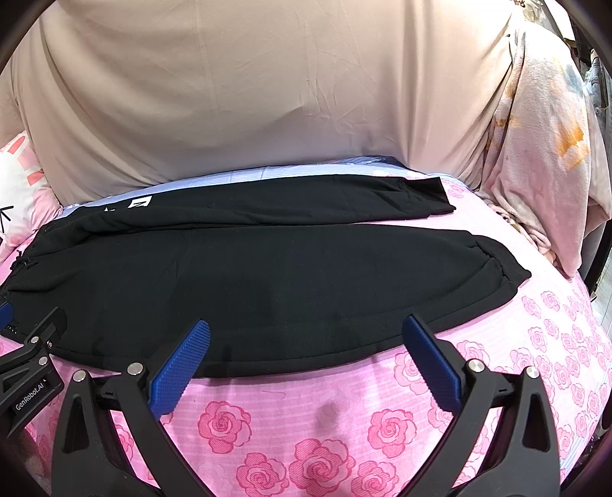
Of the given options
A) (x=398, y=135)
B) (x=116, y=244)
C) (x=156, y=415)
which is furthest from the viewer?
(x=398, y=135)

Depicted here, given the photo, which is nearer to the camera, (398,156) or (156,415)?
(156,415)

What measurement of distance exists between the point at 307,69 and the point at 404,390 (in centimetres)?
45.2

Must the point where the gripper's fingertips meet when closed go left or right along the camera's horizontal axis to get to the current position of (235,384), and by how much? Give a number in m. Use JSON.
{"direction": "left", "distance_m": 0.047}

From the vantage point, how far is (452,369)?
63 millimetres

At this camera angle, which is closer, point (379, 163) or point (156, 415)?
point (156, 415)

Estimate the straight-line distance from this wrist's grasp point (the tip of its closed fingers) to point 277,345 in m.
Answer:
0.04

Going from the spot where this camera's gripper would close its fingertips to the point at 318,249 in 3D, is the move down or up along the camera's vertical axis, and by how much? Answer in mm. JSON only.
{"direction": "up", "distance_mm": 35}

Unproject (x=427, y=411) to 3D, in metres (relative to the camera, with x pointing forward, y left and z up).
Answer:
(0.111, -0.081, -0.108)

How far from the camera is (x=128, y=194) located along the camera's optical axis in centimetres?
43.3

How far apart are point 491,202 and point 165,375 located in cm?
65.4

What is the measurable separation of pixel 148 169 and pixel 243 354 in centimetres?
48.3

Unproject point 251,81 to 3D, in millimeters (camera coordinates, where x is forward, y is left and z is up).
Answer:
(310, 91, 278)

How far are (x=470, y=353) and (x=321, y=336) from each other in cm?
13.1

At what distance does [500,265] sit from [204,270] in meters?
0.33

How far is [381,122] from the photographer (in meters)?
0.43

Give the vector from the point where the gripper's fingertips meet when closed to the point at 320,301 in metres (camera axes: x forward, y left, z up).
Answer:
(0.049, -0.010, -0.004)

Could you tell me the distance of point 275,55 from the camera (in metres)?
0.29

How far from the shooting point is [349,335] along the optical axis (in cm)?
15.6

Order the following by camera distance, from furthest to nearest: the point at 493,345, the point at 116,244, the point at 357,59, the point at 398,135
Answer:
the point at 398,135 > the point at 357,59 > the point at 116,244 > the point at 493,345

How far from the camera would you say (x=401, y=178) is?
1.304 feet

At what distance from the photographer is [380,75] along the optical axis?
1.133 feet

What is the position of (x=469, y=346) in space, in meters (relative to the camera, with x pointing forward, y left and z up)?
(0.152, -0.141, -0.085)

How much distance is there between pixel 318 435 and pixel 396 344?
0.279 feet

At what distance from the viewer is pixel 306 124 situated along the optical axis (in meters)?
0.41

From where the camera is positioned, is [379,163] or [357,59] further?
[379,163]

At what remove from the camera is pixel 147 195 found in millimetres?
382
